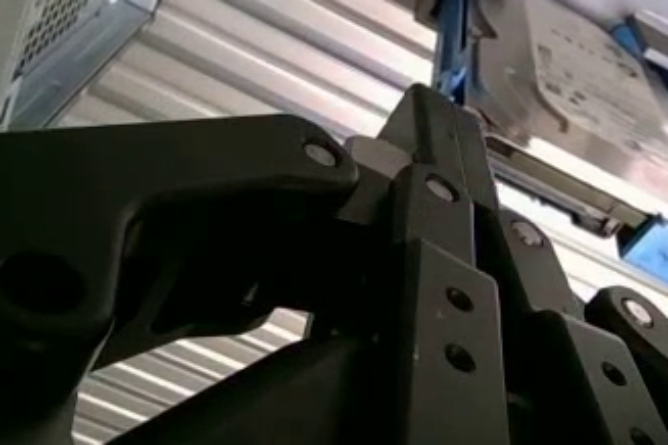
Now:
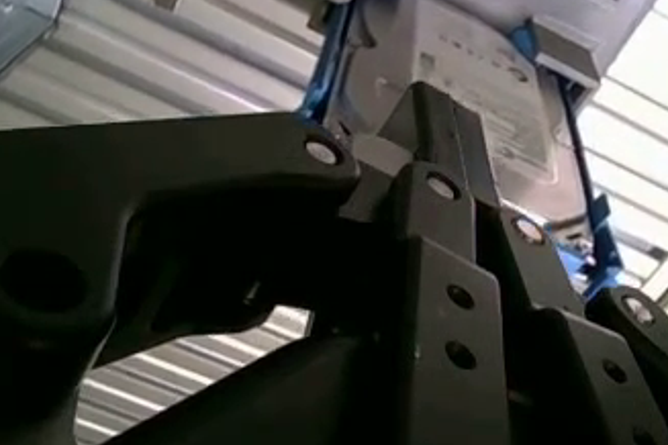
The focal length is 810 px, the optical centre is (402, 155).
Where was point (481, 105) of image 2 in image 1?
[599, 97]
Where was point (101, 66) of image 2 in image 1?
[193, 60]
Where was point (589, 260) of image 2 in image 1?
out of view
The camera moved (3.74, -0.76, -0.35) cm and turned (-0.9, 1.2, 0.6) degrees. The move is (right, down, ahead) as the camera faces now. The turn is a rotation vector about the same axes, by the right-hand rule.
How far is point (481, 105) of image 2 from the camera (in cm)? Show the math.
Match in image 1: (599, 97)
Lens distortion: small
Without the rotation = (599, 97) rotated by (0.9, -1.2, -0.6) degrees = (581, 83)
Shift in x = 581 − 481 = 100 px
Pixels from centre = 581 − 402 = 179 px
Depth = (focal length × move right − pixels from centre × move ahead) / shift = (810 × 3.74 − 179 × (-0.35)) / 100 = (3029.4 − (-62.65)) / 100 = 3092.05 / 100 = 30.9 cm
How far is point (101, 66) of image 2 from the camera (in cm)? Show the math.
Match in image 1: (193, 60)
Lens distortion: small
Without the rotation = (193, 60) rotated by (0.9, -1.2, -0.6) degrees = (173, 49)
Shift in x = 173 − 101 = 72 px
Pixels from centre = 173 − 402 = -229 px
Depth = (focal length × move right − pixels from centre × move ahead) / shift = (810 × 3.74 − (-229) × (-0.35)) / 72 = (3029.4 − 80.15) / 72 = 2949.25 / 72 = 41.0 cm
